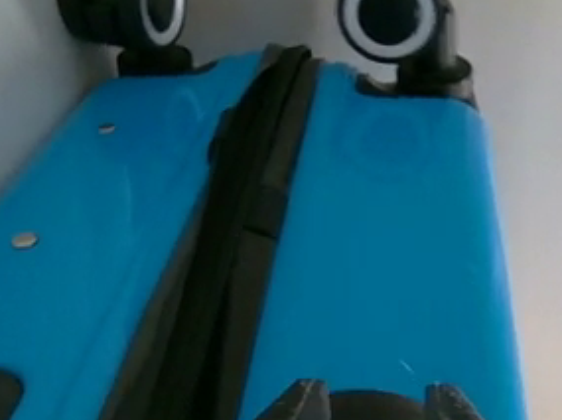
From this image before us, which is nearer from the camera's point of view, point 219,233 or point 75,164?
point 219,233

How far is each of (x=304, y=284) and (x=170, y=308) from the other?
4.8 centimetres

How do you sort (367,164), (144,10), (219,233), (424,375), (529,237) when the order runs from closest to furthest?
(424,375) → (219,233) → (367,164) → (144,10) → (529,237)

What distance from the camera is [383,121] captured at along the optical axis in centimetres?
37.7

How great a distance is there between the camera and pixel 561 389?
92.4 centimetres

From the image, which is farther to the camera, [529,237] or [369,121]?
[529,237]

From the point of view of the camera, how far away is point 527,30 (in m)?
0.526

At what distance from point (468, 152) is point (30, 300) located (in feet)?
0.648

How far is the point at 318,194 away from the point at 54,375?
13.2cm

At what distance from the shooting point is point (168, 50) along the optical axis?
1.432ft

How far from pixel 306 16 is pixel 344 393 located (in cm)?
36.2

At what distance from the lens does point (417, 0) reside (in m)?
0.396

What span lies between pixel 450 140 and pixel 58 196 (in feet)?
0.566

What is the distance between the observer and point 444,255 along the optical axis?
28.6 cm

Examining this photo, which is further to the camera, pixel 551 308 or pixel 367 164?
pixel 551 308

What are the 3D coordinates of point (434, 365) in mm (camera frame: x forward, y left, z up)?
(239, -49, -49)

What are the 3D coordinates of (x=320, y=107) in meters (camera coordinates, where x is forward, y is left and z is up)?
(0.389, -0.020, 0.050)

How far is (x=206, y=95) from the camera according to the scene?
399mm

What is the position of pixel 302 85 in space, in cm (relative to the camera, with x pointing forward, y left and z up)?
(39.5, -1.2, 6.1)

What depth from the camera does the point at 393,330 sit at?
0.828 feet

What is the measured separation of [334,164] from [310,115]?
0.048m

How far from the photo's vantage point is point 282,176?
1.062 ft

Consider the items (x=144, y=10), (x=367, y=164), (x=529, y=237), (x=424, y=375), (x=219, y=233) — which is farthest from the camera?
(x=529, y=237)
